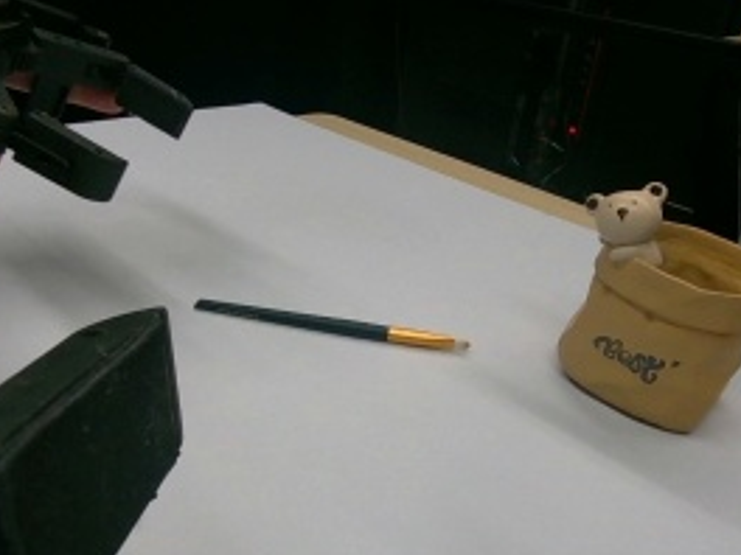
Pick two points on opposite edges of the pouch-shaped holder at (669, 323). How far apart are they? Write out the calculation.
True size ≈ 9.7 cm
Edge pixels: (603, 399), (693, 228)
Apparent size = √((693 − 603)² + (399 − 228)²) = 193 px
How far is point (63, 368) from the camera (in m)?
0.066
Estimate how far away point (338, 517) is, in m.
0.226
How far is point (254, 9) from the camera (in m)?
1.527
